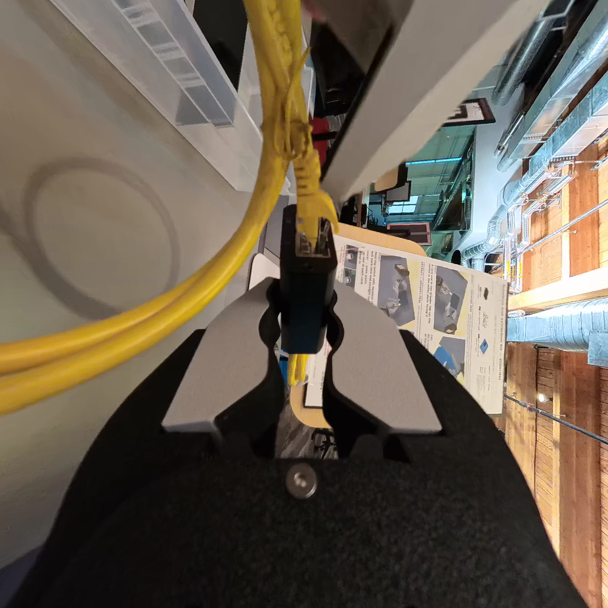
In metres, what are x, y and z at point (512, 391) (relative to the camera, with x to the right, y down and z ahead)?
(3.575, 1.509, 4.380)

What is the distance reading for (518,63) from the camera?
4063 millimetres

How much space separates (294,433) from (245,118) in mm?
3420

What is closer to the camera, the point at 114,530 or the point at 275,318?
the point at 114,530

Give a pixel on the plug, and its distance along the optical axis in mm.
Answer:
(309, 210), 85 mm

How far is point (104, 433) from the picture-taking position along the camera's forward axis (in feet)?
0.198

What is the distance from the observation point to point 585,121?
8.888 ft

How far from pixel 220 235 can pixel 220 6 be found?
0.245 meters

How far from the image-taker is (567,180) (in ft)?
10.743

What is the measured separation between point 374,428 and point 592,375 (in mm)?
4641

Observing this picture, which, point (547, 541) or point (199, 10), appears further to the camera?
point (199, 10)

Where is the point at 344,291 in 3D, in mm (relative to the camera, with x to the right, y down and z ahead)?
(18, -6, 115)

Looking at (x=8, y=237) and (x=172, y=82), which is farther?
(x=172, y=82)

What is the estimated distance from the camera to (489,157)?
16.088 feet

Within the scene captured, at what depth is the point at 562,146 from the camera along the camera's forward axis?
3069 millimetres

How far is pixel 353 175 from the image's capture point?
0.054 m

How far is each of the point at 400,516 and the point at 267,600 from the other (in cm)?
2.4

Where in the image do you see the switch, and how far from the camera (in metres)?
[306,296], 0.096 metres

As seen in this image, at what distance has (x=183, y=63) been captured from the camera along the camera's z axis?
20.0 centimetres
